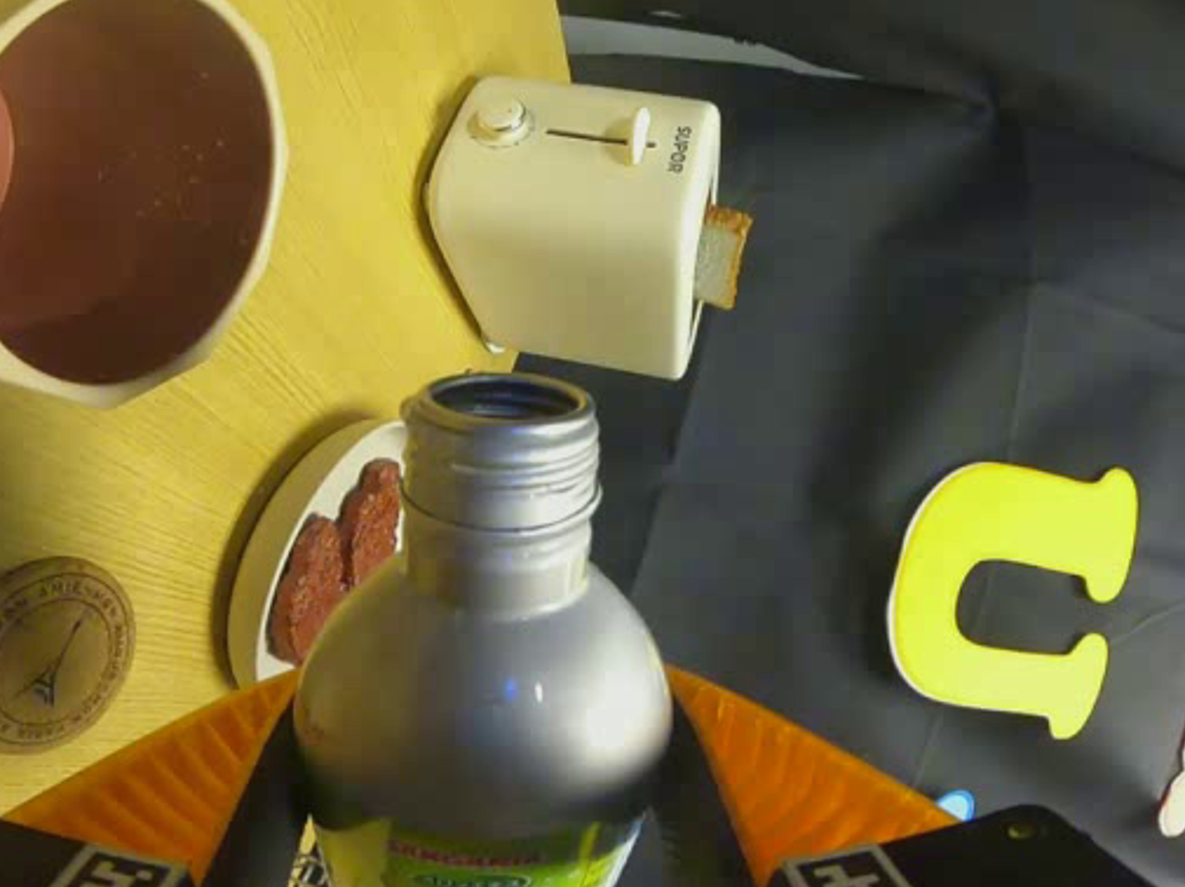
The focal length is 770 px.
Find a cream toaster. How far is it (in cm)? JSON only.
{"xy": [573, 224], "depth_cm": 41.0}
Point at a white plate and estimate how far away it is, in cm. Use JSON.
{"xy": [275, 533], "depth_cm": 33.1}
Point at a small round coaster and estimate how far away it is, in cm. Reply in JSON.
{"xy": [38, 653], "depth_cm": 21.7}
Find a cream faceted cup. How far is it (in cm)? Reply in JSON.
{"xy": [116, 184], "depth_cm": 15.4}
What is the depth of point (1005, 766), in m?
0.548
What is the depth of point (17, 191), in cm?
16.5
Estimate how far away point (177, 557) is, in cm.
28.9
